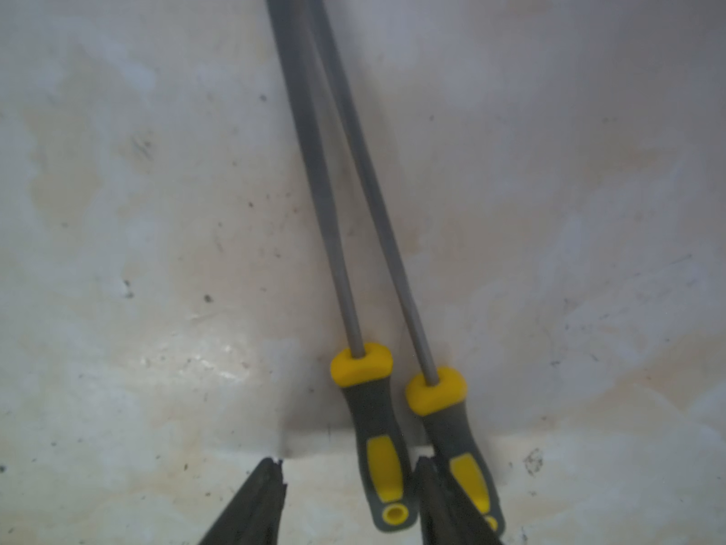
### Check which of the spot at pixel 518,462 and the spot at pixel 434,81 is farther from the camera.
The spot at pixel 518,462 lies farther out.

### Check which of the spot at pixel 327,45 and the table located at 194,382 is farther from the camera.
The table located at 194,382 lies farther out.

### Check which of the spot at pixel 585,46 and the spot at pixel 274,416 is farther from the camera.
The spot at pixel 274,416 lies farther out.

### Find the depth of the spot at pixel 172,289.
Depth: 0.078 m.

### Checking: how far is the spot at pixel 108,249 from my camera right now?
About 0.073 m.

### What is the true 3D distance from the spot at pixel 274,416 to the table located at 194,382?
About 0.025 m.

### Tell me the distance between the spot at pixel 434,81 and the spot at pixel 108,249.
Around 0.086 m.

